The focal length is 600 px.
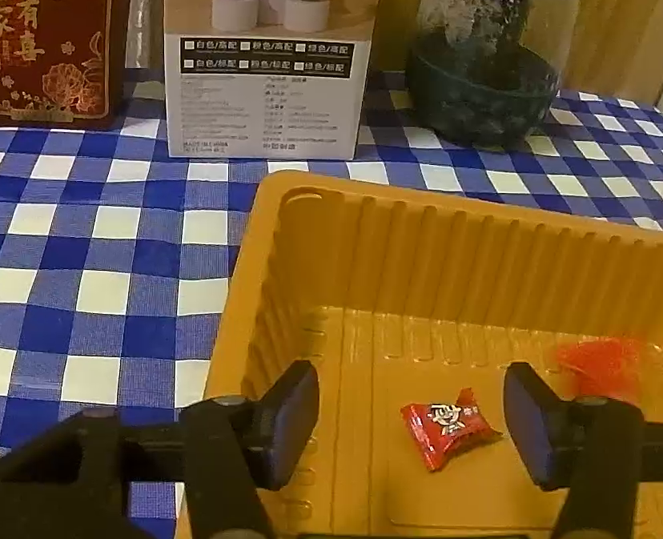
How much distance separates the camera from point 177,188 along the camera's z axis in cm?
37.6

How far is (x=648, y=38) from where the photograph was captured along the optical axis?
54.0 cm

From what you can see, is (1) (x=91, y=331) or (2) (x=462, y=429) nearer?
(2) (x=462, y=429)

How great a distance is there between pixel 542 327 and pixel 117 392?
0.228m

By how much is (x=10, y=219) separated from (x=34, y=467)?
297mm

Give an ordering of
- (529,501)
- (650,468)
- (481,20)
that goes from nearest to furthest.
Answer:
(650,468) → (529,501) → (481,20)

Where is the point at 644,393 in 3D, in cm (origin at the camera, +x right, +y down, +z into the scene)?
(17.2, 7.3, 29.5)

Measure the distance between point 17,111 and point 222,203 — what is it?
0.584 feet

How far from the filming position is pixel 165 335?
11.51 inches

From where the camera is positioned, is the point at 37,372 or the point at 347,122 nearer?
the point at 37,372

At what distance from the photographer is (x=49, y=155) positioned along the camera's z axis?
37.7cm

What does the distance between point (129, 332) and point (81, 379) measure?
0.037 m

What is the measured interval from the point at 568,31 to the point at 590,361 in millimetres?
257

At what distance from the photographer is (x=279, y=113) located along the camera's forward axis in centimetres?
38.6

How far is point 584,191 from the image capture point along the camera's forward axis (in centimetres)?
43.8

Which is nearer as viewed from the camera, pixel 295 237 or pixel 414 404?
pixel 414 404

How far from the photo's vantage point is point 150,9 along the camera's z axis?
0.459m

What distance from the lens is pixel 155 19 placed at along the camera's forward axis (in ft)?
1.522

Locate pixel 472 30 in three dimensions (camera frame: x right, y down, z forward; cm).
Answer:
(9.7, -16.9, 39.1)

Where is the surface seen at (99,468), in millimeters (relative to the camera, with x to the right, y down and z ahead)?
(-34, 29, 79)

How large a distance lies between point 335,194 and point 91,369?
0.147 metres

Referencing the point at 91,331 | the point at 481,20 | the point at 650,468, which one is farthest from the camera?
the point at 481,20

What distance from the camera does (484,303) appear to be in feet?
1.034
